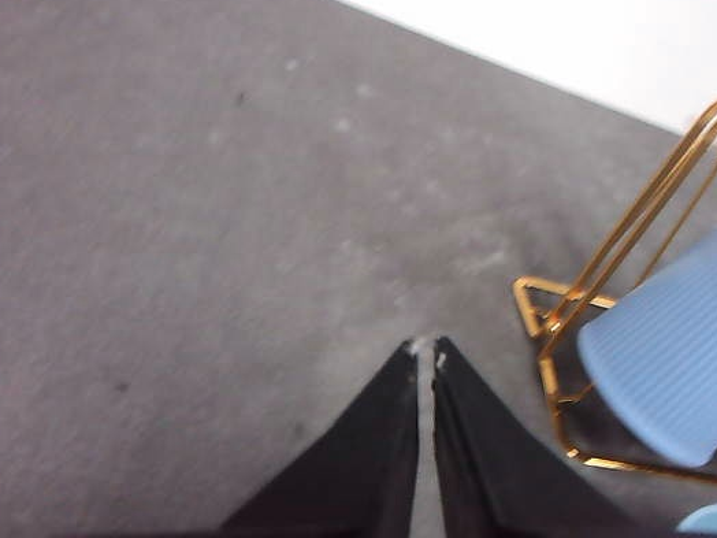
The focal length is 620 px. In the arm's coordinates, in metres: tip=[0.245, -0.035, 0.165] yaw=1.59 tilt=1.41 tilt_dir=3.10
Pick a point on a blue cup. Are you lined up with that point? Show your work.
Blue cup: at (694, 349)
Spot straight below the gripper: below the image
Gap right in the image ≈ 0.146 m
Gap up in the image ≈ 0.112 m
Image right, in the arm's axes = (cos(yaw), sin(yaw)) = (cos(1.59), sin(1.59)) = (-0.019, 1.000)
Image up, in the arm's axes = (-sin(yaw), cos(yaw)) = (-1.000, -0.019)
Move = gap right × image right + gap up × image up = 0.146 × (-0.019, 1.000) + 0.112 × (-1.000, -0.019) = (-0.115, 0.144) m
New position = tip + move = (0.245, -0.035) + (-0.115, 0.144) = (0.130, 0.109) m
Length of the move = √((-0.115)² + 0.144²) = 0.184 m
Lined up (within 0.02 m)? 0.184 ≥ 0.02, so no
